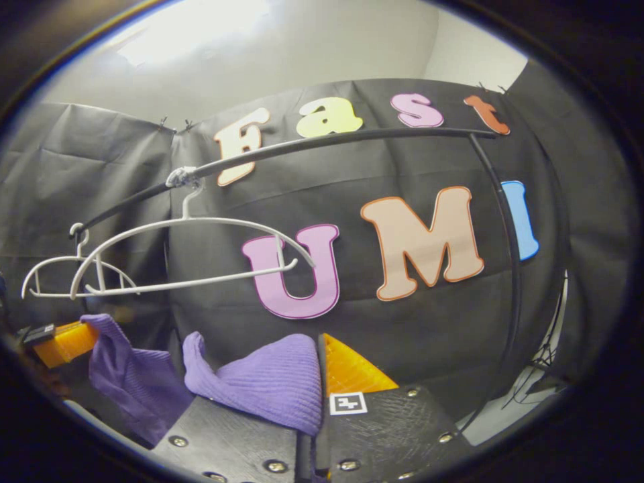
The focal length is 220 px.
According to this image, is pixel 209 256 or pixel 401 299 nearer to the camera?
pixel 401 299

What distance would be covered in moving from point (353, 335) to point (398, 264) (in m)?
0.26

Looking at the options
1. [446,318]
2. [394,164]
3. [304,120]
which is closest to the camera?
[446,318]

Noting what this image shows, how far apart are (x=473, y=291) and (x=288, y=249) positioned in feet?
1.90

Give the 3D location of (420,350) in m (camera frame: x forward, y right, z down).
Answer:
(0.503, 0.295, 0.356)

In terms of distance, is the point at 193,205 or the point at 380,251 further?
the point at 193,205

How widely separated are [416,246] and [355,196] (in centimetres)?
23.3

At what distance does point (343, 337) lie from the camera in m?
0.55

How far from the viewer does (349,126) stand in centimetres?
66.6

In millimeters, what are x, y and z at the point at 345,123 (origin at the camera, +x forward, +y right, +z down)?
(672, 90, -491)

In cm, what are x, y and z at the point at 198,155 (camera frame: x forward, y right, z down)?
(75.3, -52.8, -42.9)

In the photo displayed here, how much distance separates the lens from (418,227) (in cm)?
53.3

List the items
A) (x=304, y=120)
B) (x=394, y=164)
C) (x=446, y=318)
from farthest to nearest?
1. (x=304, y=120)
2. (x=394, y=164)
3. (x=446, y=318)

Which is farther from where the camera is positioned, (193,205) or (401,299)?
(193,205)

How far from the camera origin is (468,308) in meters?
0.50

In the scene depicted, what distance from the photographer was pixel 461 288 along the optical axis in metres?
0.51

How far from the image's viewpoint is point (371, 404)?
0.199 feet

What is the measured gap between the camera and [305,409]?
0.06 metres

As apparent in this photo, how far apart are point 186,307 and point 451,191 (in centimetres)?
93.8

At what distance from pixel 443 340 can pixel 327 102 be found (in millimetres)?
1053

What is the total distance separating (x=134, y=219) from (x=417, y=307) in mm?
915

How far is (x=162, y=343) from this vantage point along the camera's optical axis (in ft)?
1.54

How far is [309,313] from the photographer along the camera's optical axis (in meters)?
0.57
